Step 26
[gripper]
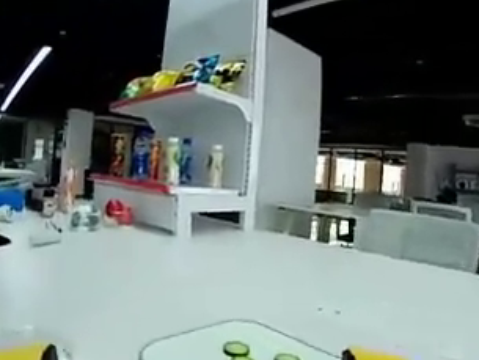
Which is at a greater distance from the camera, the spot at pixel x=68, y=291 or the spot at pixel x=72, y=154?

the spot at pixel x=72, y=154

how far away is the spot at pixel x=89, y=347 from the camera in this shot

33 cm

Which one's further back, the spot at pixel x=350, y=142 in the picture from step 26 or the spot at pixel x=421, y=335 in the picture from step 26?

the spot at pixel x=350, y=142 in the picture from step 26

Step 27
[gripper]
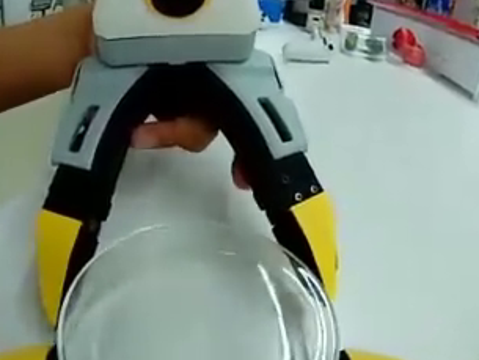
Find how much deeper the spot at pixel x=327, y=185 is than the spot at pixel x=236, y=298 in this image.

11 cm

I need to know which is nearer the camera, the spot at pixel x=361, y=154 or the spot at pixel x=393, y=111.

the spot at pixel x=361, y=154

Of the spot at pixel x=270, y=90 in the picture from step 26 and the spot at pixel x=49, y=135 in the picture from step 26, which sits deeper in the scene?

the spot at pixel x=49, y=135 in the picture from step 26

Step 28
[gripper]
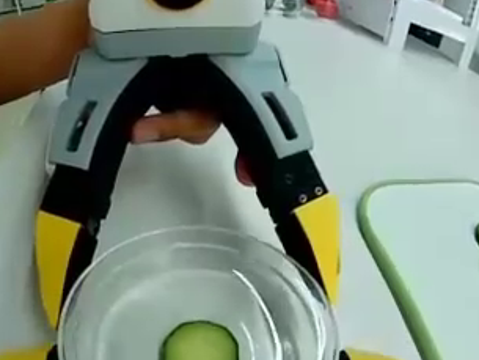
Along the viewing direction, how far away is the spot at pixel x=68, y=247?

12 cm

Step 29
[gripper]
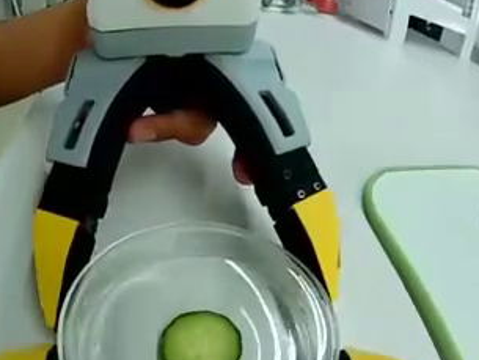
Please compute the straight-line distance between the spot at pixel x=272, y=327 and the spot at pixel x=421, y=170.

19 cm

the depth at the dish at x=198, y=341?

12 cm

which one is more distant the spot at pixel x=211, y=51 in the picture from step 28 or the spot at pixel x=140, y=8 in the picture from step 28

the spot at pixel x=211, y=51 in the picture from step 28

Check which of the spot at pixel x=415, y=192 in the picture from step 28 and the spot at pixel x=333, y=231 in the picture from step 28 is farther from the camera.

the spot at pixel x=415, y=192 in the picture from step 28

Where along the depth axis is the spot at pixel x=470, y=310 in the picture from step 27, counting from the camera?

15 cm

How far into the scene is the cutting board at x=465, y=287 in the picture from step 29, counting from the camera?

15 cm

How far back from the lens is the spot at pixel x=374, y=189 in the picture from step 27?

25 cm

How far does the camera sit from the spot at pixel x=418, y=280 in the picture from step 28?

17 cm

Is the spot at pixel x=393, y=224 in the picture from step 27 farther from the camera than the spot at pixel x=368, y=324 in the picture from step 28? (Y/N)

Y

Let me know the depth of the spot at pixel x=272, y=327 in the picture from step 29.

13 cm

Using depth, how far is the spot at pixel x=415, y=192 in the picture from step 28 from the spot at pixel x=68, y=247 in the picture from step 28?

24 cm

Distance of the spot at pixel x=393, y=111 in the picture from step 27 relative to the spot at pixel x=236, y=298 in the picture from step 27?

39 cm

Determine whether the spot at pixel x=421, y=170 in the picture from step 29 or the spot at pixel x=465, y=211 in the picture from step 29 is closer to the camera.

the spot at pixel x=465, y=211 in the picture from step 29

